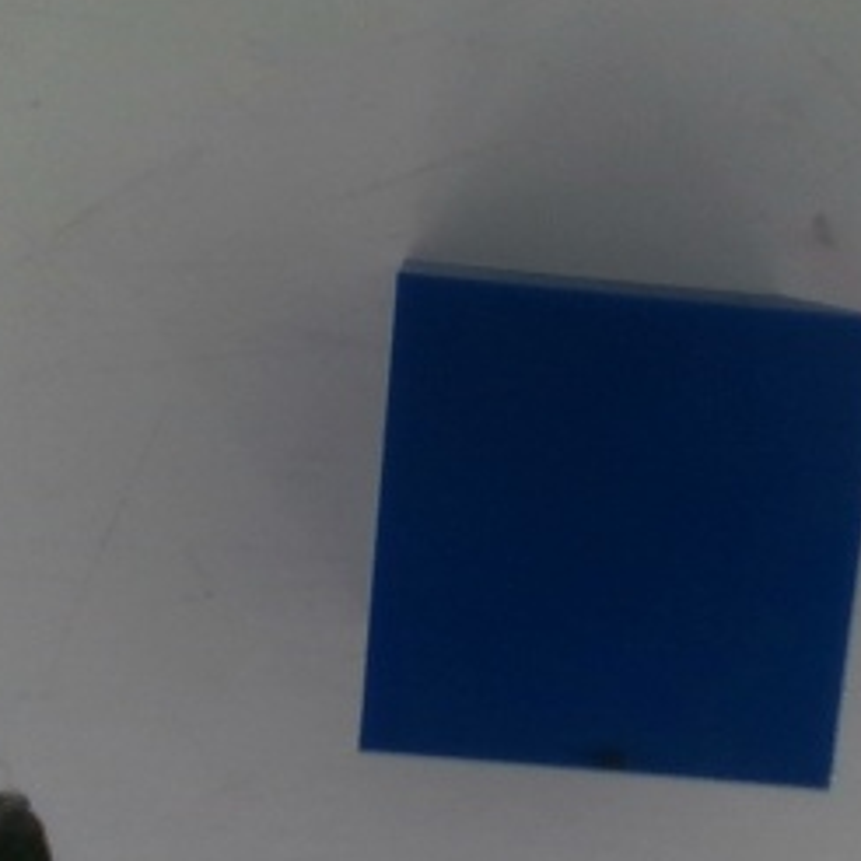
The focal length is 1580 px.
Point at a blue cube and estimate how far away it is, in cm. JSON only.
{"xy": [624, 526], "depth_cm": 16.7}
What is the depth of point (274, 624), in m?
0.222
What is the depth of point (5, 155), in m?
0.212
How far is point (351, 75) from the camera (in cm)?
20.7
